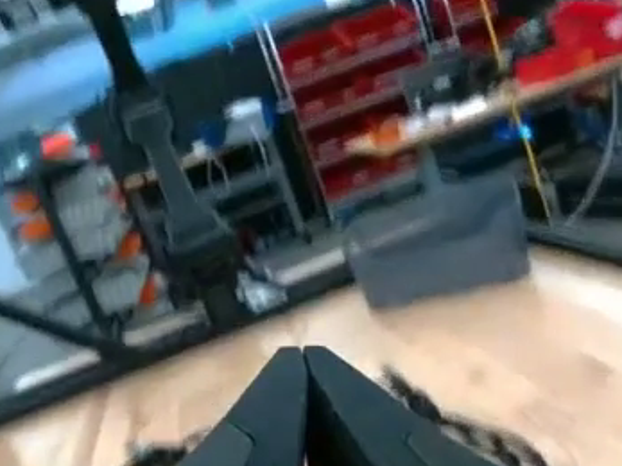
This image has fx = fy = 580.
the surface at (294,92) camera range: 415.2 cm
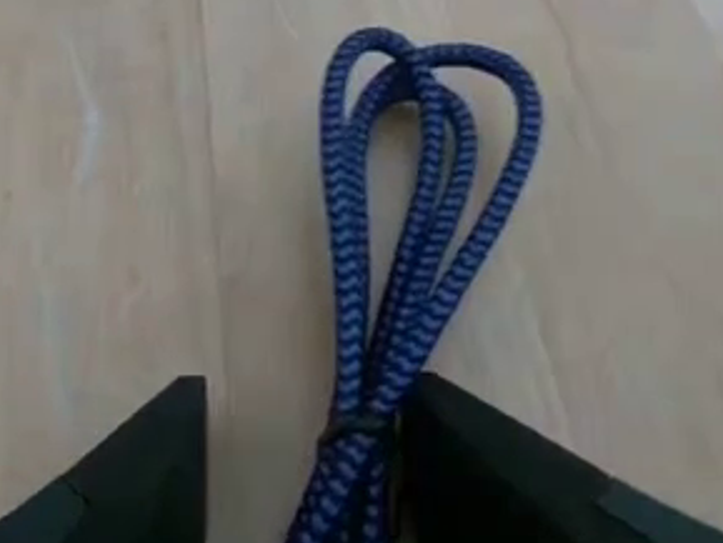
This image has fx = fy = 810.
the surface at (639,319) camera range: 10.7 cm
